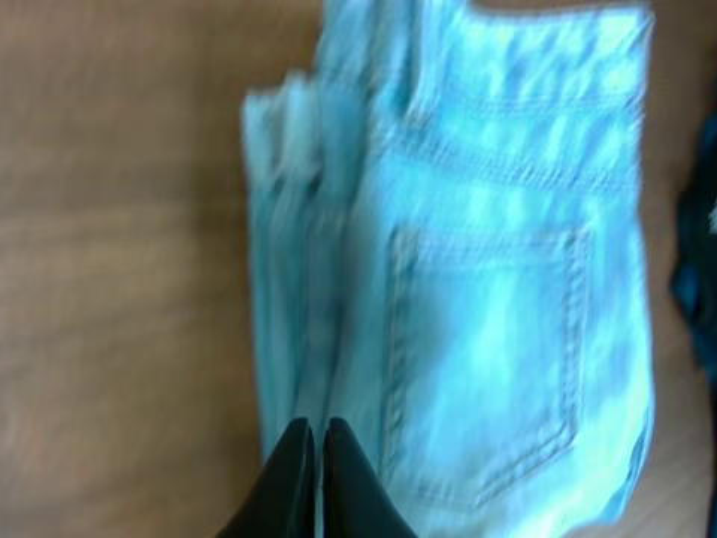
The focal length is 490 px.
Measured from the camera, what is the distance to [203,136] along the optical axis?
0.18 metres

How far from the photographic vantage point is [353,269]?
0.19m

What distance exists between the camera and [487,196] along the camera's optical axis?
220 mm

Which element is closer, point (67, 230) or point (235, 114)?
point (67, 230)

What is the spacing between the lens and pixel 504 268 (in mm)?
221

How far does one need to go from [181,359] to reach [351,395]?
0.215 feet

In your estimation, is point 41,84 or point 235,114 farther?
point 235,114

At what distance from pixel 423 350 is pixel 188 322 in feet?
0.31

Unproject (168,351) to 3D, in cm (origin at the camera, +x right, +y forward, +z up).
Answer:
(-7.0, 17.3, -3.0)

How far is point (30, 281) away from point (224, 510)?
0.369ft

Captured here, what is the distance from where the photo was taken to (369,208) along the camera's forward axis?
0.18 metres

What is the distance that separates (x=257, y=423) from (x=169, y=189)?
9.9 cm

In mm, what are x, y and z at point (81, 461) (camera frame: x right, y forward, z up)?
(-94, 156, -65)

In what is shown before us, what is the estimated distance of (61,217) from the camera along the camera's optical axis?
5.99 inches

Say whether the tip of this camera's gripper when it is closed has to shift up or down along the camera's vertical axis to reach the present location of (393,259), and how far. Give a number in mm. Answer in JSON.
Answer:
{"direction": "up", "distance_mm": 38}

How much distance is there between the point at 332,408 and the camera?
0.602 ft

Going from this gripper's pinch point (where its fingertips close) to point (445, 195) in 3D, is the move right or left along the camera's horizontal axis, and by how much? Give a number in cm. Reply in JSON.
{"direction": "right", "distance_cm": 4.4}

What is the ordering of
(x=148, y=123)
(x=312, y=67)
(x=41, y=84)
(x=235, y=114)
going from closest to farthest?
(x=41, y=84) → (x=148, y=123) → (x=235, y=114) → (x=312, y=67)

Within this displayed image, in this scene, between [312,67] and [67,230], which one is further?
[312,67]

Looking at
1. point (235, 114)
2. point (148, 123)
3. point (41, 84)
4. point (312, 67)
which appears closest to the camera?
point (41, 84)

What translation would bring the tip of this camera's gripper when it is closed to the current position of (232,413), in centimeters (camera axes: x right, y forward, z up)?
(-4.2, 9.4, -2.3)

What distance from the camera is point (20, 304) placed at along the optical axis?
145 mm

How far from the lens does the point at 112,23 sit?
6.31 inches

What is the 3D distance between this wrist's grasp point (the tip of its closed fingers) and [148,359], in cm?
10.0

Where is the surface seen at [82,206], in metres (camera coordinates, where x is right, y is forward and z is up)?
(-0.092, 0.156, 0.021)

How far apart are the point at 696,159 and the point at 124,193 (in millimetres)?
483

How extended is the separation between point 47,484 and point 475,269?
17.9 centimetres
